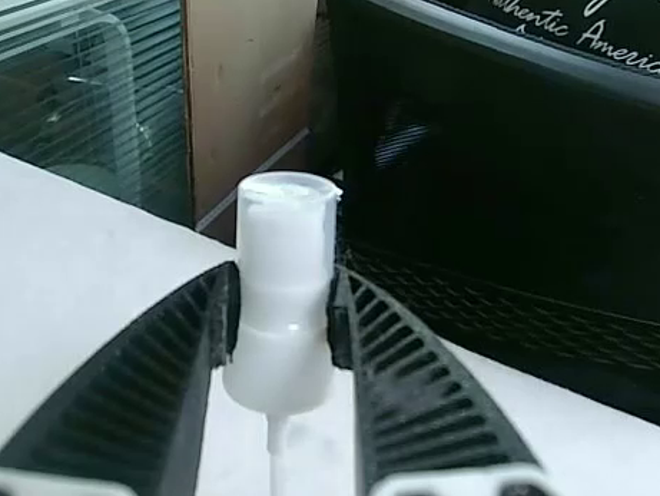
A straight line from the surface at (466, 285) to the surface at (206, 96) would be 776 millimeters long.
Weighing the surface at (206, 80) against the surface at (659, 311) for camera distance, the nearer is the surface at (659, 311).
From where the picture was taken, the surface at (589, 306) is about 586 millimeters away.
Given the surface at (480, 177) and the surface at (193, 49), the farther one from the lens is the surface at (193, 49).
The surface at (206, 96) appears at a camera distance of 1221 millimeters.
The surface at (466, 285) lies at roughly 619 millimeters from the camera.
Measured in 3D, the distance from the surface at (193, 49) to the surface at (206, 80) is 86 millimeters.
